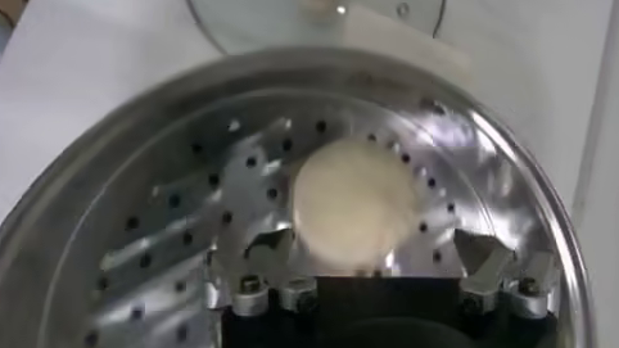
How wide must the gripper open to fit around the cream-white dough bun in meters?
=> 0.079 m
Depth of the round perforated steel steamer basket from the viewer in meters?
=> 0.245 m
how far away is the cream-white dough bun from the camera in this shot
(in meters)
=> 0.233 m
